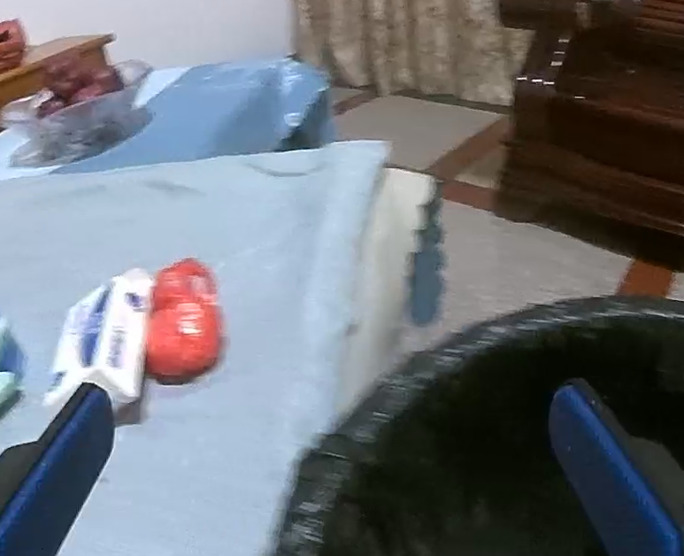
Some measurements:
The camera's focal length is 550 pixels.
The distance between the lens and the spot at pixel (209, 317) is 0.340m.
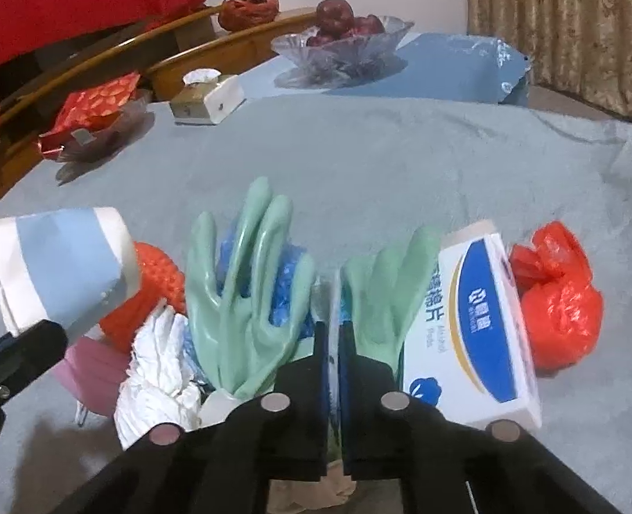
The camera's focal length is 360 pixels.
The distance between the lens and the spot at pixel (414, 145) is 0.337m.
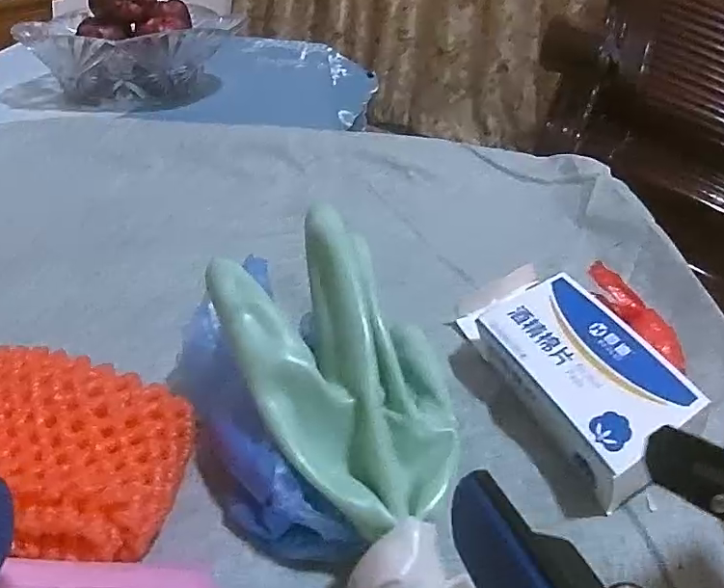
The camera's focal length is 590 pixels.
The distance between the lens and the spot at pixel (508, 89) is 2.048m.
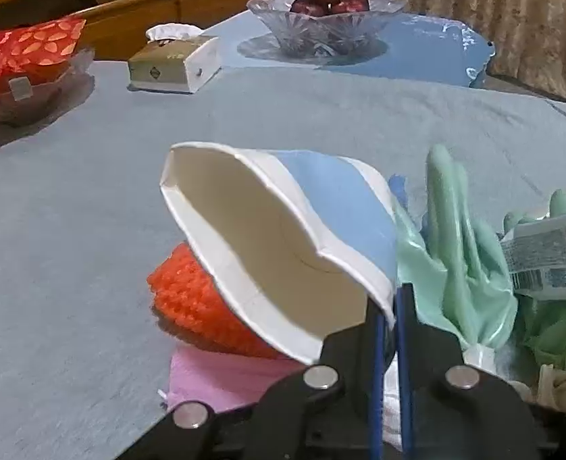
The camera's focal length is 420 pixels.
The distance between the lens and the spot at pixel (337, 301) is 0.137m.
